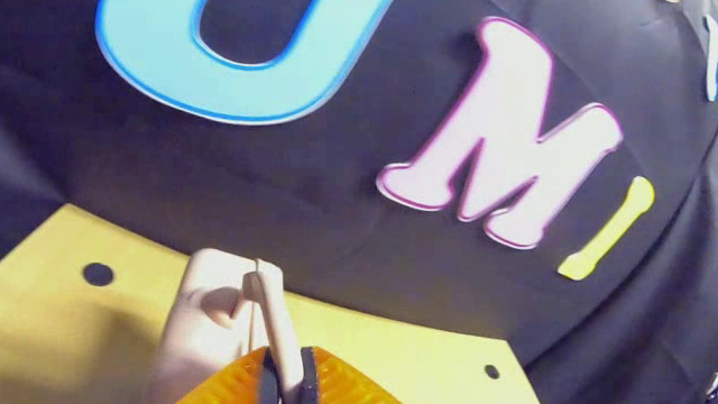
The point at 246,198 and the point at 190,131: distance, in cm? Roughly 14.2 centimetres in a straight line.
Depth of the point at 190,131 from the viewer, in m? It's about 0.404 metres away.
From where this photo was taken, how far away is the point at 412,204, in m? Approximately 0.540 metres.
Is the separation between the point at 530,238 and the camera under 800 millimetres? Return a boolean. true
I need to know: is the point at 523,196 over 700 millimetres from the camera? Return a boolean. false
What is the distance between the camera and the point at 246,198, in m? 0.499 metres from the camera.
